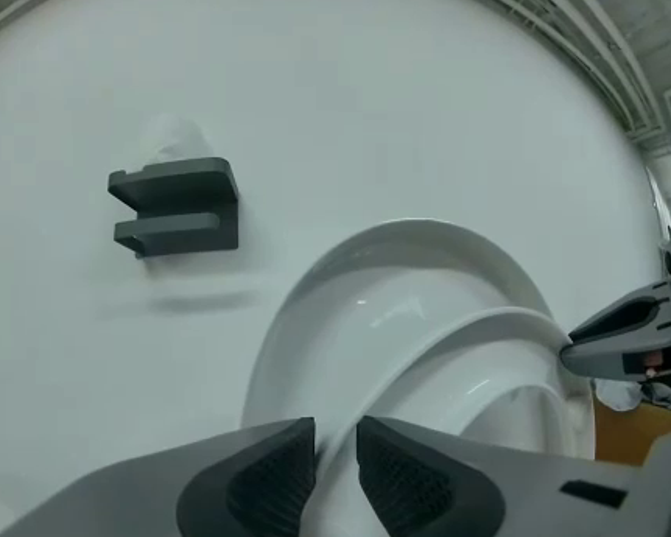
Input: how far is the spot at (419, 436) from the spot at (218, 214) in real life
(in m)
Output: 0.366
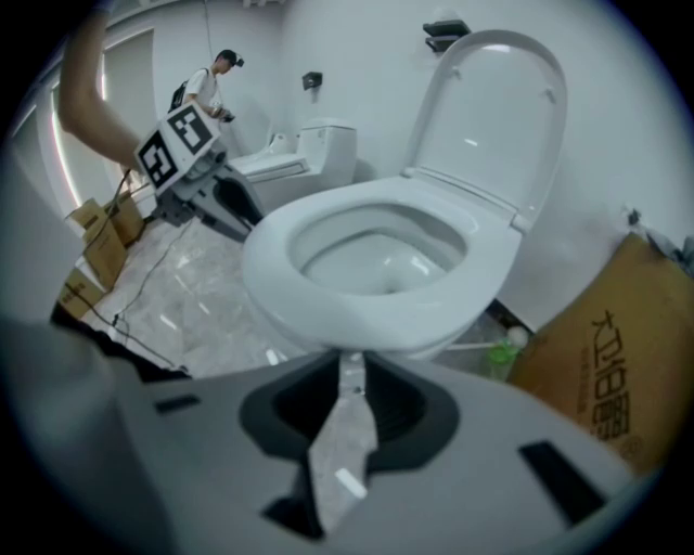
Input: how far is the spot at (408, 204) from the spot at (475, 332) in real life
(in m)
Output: 0.620
